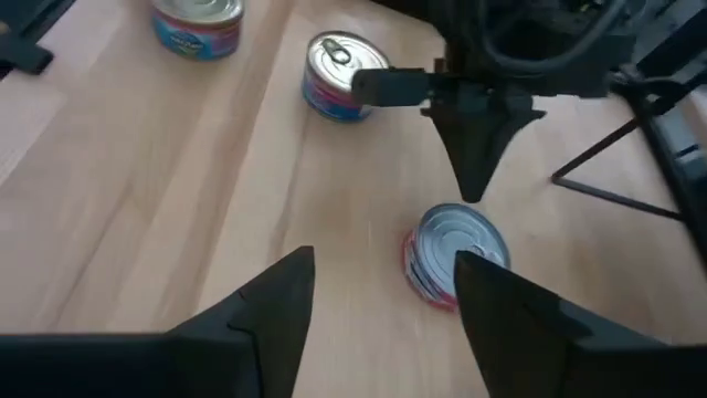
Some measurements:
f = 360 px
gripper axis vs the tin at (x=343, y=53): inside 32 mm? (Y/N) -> N
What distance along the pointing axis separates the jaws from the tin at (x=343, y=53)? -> I'd say 10.7 in.
